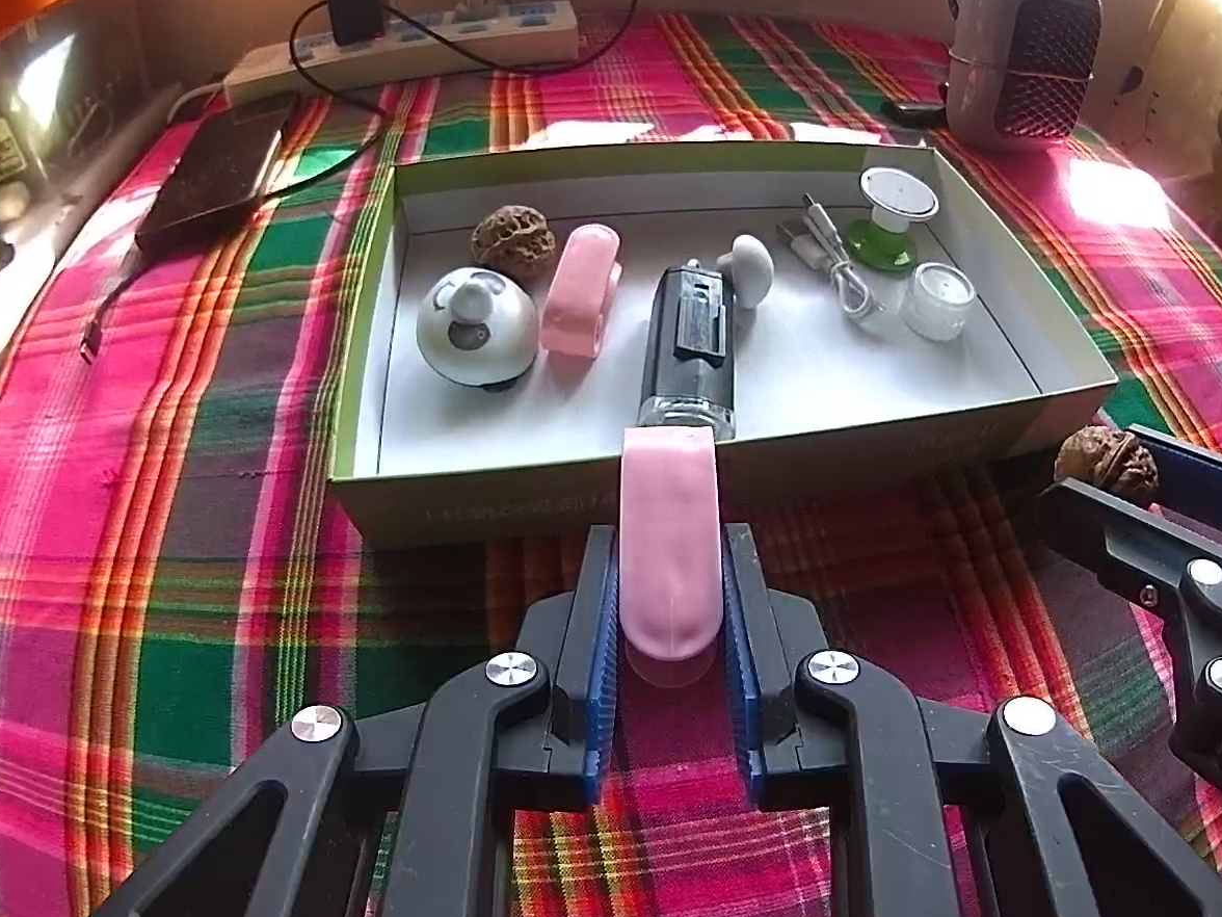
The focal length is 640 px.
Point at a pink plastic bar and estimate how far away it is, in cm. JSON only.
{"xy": [668, 470], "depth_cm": 11.7}
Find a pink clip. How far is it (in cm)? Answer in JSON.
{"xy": [588, 272], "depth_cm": 20.7}
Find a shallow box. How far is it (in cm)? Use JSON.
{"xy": [842, 403], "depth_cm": 21.0}
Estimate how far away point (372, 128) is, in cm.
32.6
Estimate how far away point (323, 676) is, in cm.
13.8
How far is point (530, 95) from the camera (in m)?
0.348
